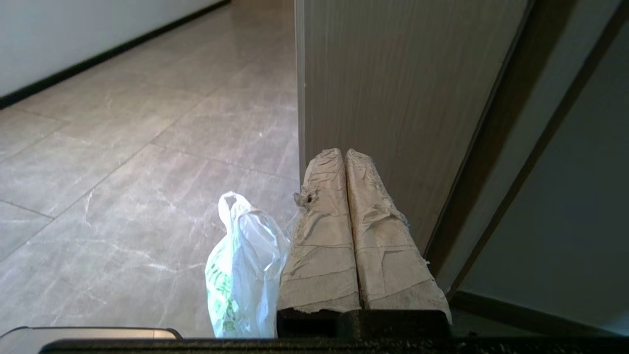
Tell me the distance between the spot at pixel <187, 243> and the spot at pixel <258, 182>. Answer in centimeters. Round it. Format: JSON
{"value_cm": 31}

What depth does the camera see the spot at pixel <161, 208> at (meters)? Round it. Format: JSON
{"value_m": 1.02}

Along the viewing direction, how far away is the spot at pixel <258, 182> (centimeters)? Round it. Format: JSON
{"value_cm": 111}

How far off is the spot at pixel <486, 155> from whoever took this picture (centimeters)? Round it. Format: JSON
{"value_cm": 37}

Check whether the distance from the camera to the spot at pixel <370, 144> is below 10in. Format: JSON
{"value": false}

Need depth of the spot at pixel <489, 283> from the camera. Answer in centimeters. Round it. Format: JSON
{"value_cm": 71}

